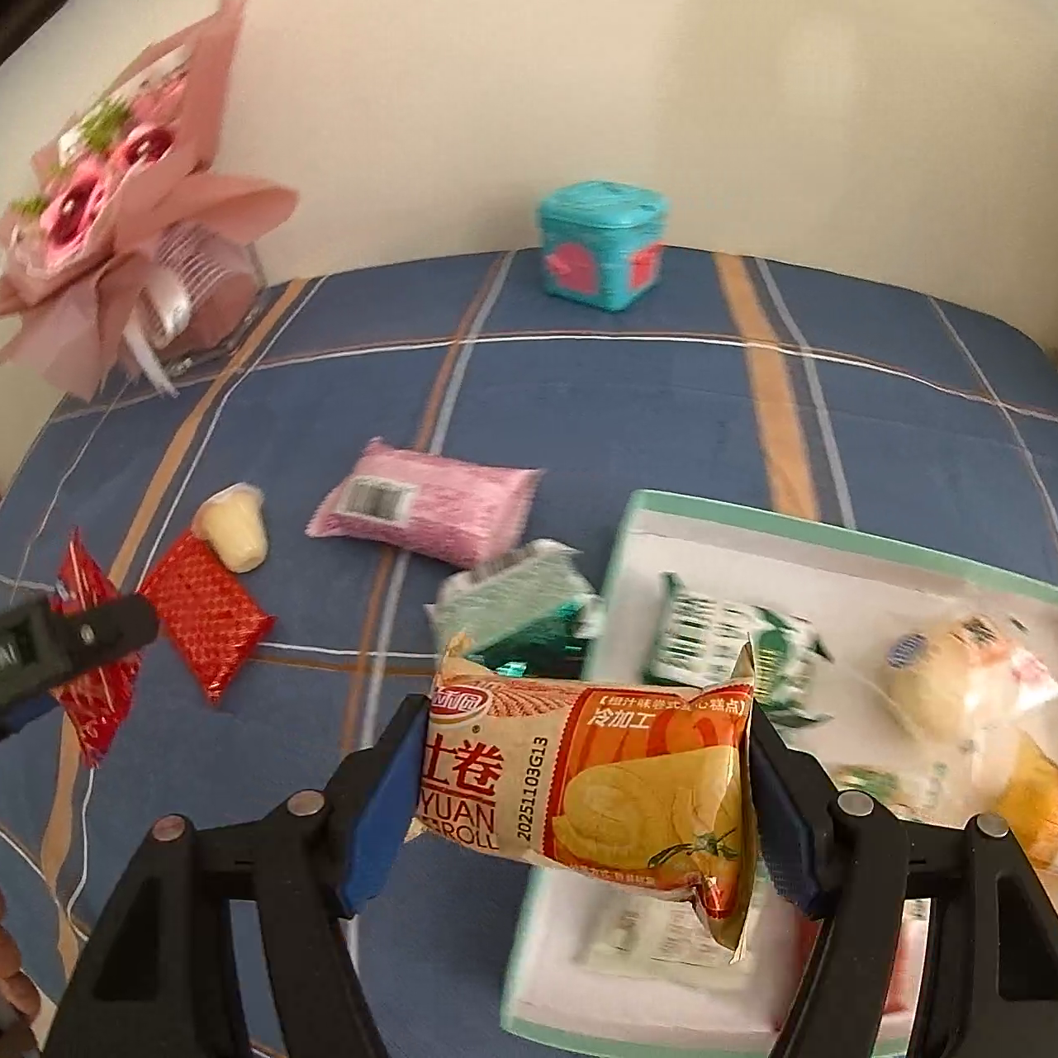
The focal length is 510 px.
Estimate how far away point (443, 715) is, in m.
0.102
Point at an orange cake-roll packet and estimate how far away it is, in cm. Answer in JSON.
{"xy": [617, 784], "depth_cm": 8.6}
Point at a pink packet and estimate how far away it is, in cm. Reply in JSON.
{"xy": [452, 511], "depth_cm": 22.4}
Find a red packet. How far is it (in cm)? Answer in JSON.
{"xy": [209, 616], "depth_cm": 22.4}
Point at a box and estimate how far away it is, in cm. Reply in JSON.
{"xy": [599, 228], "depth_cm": 28.8}
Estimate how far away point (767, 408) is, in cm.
28.9
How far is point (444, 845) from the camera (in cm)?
18.0
